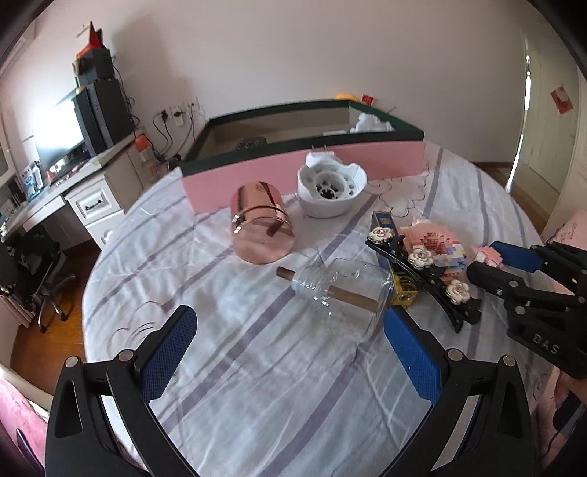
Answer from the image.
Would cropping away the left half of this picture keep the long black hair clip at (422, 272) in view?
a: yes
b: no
a: yes

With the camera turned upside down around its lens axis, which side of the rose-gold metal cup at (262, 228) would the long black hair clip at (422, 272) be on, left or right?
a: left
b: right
a: left

